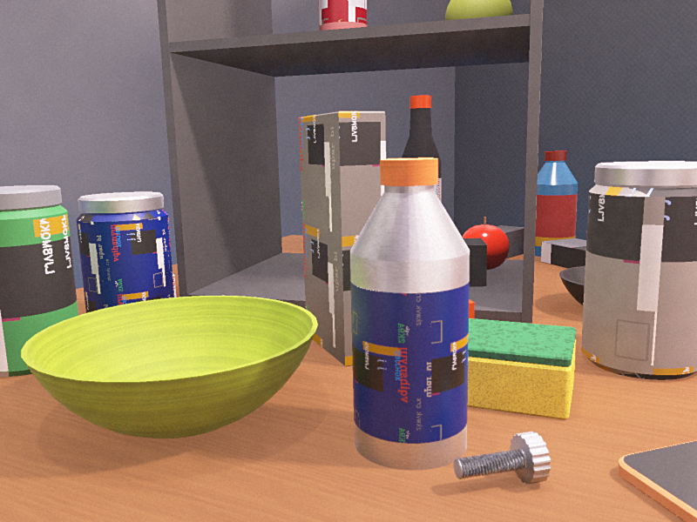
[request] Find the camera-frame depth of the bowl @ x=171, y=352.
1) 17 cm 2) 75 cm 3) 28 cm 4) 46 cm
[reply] 4
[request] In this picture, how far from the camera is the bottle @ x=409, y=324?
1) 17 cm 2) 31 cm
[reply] 2
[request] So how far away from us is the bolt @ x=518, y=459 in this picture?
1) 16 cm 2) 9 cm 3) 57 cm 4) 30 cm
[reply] 4
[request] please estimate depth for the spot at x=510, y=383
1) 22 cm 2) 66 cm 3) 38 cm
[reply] 3
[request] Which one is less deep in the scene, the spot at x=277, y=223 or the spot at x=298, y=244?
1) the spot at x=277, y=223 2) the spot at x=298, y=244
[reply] 1
